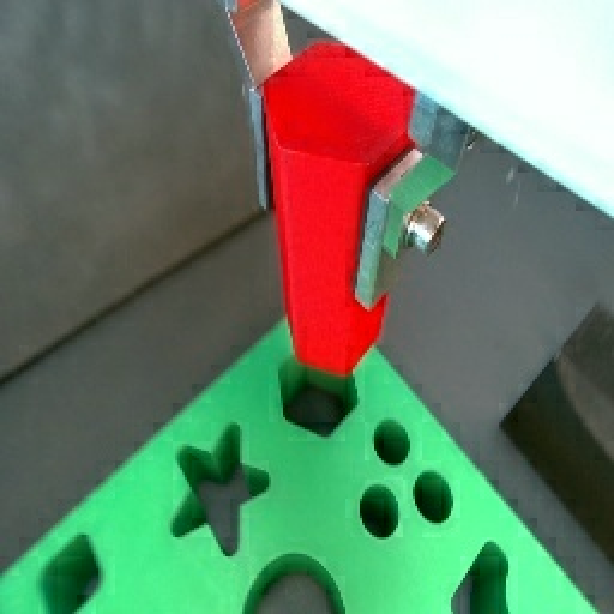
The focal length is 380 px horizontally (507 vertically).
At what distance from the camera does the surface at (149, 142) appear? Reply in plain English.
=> Roughly 0.319 m.
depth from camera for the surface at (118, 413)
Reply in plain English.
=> Estimated at 0.283 m.
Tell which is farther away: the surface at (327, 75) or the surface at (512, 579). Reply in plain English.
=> The surface at (512, 579).
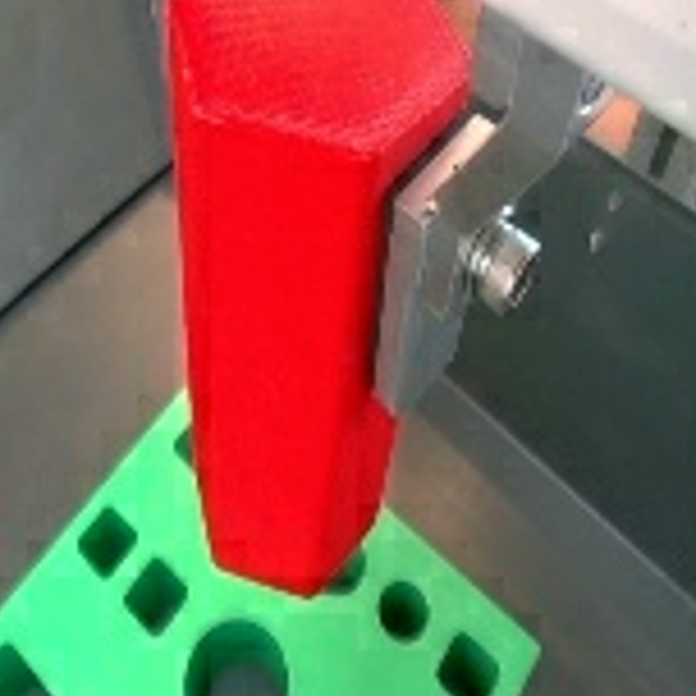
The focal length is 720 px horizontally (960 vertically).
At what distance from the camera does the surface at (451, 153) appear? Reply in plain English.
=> Roughly 0.111 m.
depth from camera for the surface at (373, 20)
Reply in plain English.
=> Estimated at 0.124 m.
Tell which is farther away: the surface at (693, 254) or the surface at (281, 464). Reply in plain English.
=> The surface at (693, 254).
